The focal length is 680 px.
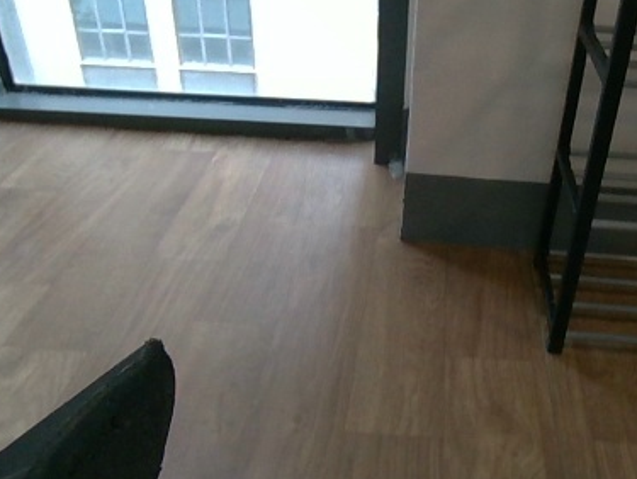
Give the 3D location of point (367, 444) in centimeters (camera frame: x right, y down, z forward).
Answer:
(5.2, 21.3, 71.1)

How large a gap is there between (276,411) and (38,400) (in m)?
0.269

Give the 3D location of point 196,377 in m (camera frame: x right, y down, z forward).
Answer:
(-0.139, 0.159, 0.804)

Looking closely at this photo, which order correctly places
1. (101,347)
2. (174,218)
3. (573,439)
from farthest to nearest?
(174,218), (101,347), (573,439)

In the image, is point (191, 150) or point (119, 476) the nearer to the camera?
point (119, 476)

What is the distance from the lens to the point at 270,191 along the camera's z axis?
3.851 ft

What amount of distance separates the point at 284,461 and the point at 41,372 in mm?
322

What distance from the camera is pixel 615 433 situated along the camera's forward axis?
2.296ft

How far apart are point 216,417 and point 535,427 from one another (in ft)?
1.134

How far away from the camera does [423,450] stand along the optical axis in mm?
700

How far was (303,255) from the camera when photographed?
0.995m

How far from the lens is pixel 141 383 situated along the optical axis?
9.1cm

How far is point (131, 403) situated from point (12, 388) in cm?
80.6

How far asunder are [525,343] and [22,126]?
1.115m

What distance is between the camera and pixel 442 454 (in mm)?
695

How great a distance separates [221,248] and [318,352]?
27.1 cm

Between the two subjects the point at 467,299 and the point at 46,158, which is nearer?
the point at 467,299

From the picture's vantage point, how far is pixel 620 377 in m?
0.761

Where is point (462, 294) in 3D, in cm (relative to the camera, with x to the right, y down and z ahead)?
(19.5, 7.4, 90.1)

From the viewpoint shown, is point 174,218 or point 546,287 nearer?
point 546,287

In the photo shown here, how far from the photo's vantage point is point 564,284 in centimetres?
75.3

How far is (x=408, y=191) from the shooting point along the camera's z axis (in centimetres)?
99.8

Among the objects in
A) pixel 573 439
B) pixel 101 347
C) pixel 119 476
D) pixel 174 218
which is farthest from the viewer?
pixel 174 218
